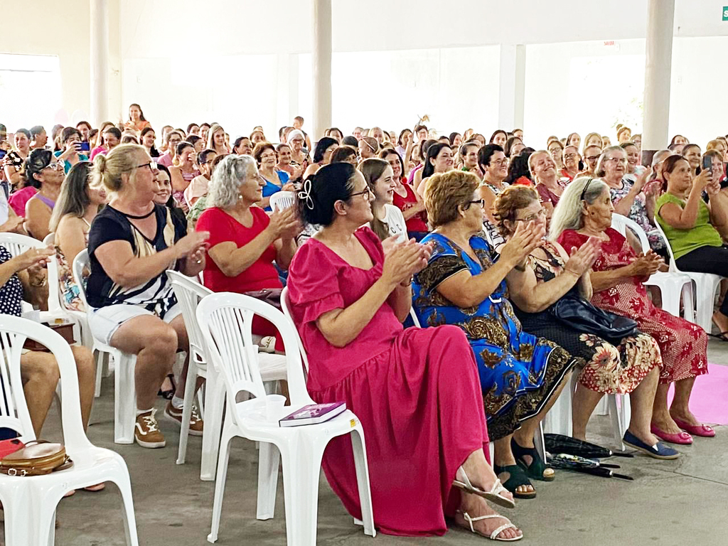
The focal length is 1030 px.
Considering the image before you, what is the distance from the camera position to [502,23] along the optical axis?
13484mm

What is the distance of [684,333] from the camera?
13.8 ft

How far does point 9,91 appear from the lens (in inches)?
679

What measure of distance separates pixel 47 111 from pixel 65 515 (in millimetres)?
15618

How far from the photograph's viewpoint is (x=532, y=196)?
3809 millimetres

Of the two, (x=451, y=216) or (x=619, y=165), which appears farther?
(x=619, y=165)

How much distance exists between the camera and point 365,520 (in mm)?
3078

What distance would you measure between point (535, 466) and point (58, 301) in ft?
7.59

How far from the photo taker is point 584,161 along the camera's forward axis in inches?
340

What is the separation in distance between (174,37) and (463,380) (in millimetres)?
14818

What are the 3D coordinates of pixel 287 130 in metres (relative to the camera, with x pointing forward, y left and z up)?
(11.60, 0.86, 1.60)

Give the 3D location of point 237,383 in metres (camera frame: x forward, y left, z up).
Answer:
(3.12, 0.38, -0.33)

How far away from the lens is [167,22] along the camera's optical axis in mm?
16906

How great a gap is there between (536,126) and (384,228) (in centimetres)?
1042

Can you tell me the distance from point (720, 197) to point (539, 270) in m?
3.14

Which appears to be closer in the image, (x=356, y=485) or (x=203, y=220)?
(x=356, y=485)

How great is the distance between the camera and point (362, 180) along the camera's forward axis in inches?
129

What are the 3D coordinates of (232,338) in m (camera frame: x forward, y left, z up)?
(3.18, 0.41, -0.20)

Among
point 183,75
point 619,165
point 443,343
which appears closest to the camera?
point 443,343

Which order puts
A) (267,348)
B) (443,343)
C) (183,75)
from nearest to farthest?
(443,343) → (267,348) → (183,75)

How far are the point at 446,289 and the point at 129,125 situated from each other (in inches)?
411

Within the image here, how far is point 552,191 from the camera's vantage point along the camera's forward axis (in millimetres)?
6828

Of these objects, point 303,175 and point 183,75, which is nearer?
point 303,175
